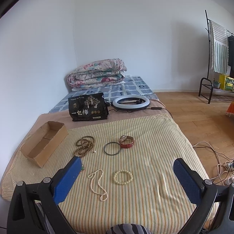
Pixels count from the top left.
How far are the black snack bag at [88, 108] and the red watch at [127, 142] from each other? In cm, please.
approx. 31.6 centimeters
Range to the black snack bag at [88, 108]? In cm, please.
approx. 63.5 centimeters
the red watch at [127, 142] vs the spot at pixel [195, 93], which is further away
the spot at pixel [195, 93]
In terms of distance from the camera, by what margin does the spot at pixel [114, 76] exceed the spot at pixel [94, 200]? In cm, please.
approx. 105.7 centimeters
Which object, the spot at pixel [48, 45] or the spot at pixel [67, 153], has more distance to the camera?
the spot at pixel [48, 45]
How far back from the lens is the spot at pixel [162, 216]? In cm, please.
approx. 18.3 centimeters
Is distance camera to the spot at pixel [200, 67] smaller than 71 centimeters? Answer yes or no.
no
